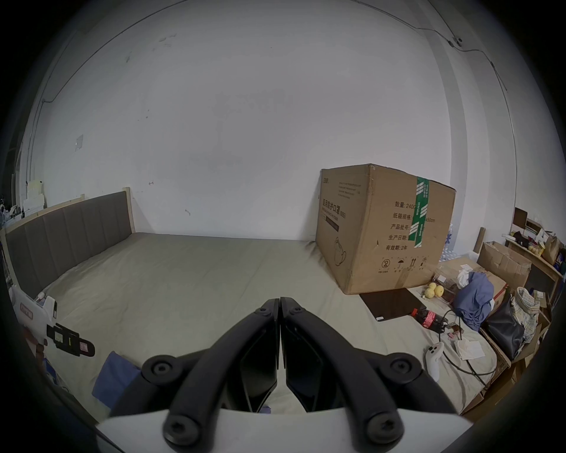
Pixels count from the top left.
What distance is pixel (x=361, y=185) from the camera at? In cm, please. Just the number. 54.0
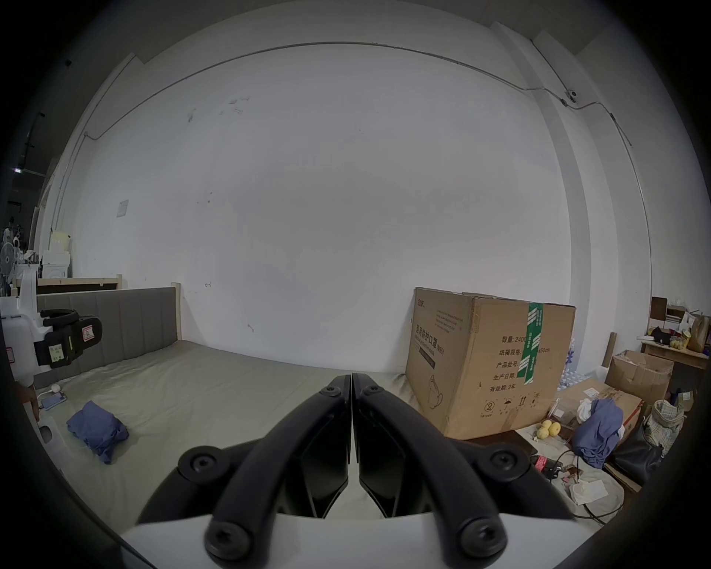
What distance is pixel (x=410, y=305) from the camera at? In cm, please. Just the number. 113.9
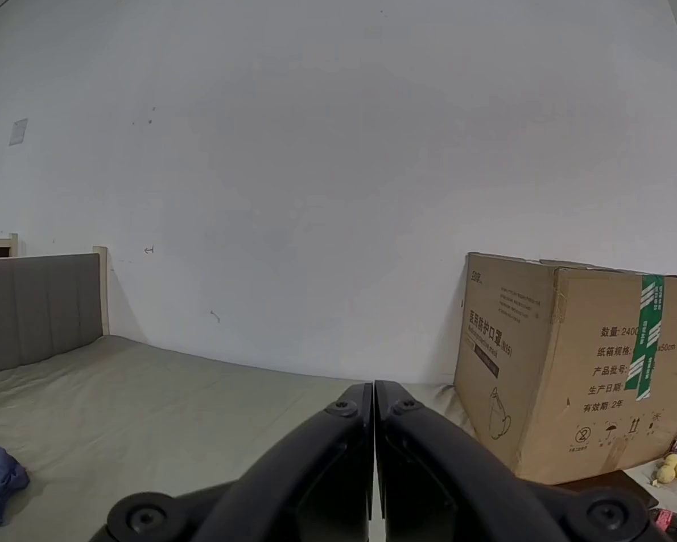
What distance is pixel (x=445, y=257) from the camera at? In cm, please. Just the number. 109.9
